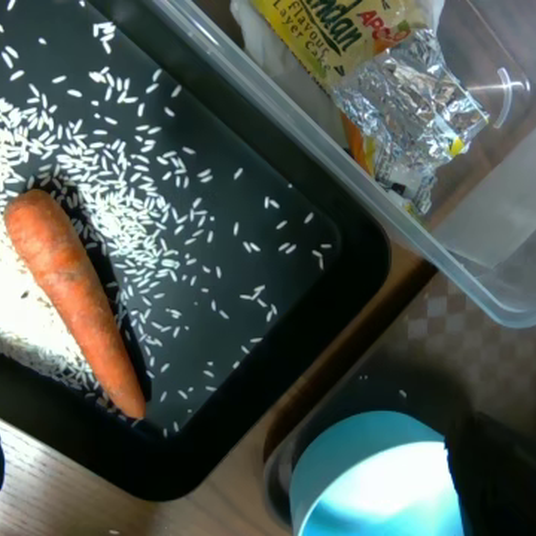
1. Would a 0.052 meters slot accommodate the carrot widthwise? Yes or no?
Yes.
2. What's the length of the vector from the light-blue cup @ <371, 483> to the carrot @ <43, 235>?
0.249 meters.
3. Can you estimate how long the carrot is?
0.130 meters.
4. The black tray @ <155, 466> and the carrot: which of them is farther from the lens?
The black tray.
